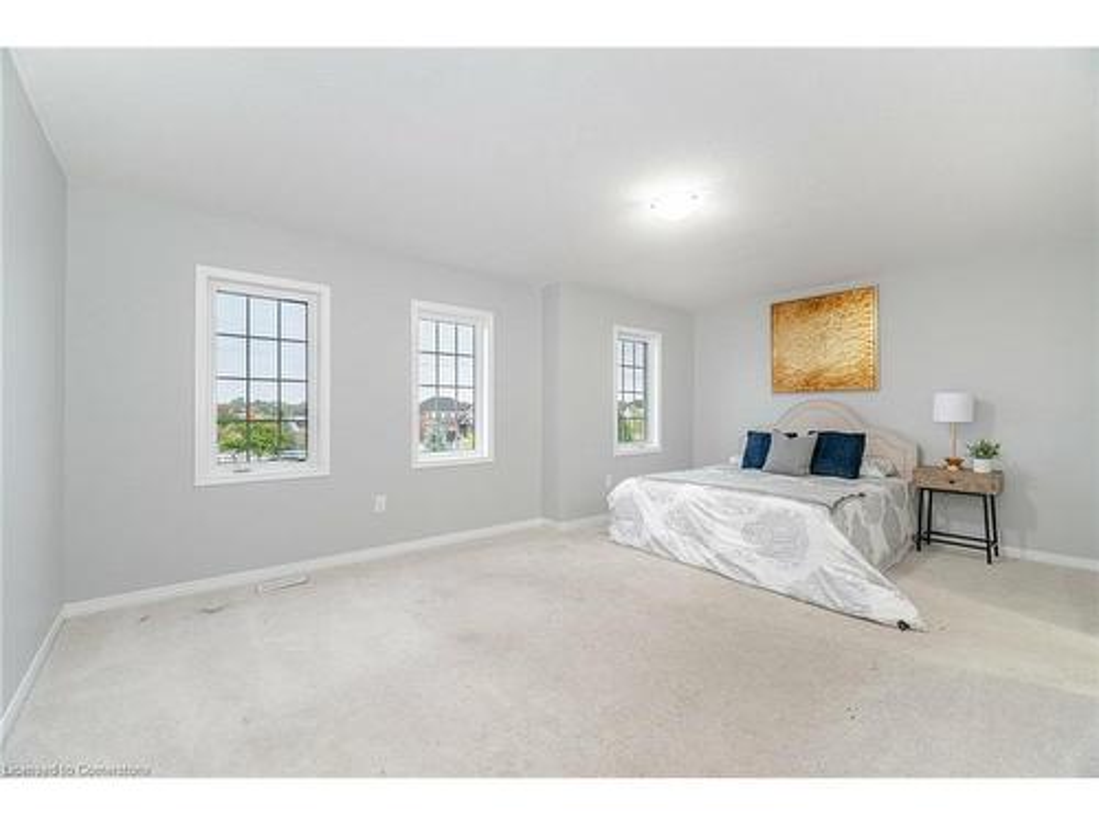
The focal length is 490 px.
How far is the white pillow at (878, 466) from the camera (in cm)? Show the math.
Edges: (860, 468), (897, 471)
Real size ≈ 31.6 cm
Size in the image = √((897 - 860)² + (471 - 468)²) = 37 px
Depth = focal length × real size / size in the image = 490 × 31.6 / 37 = 418.5 cm
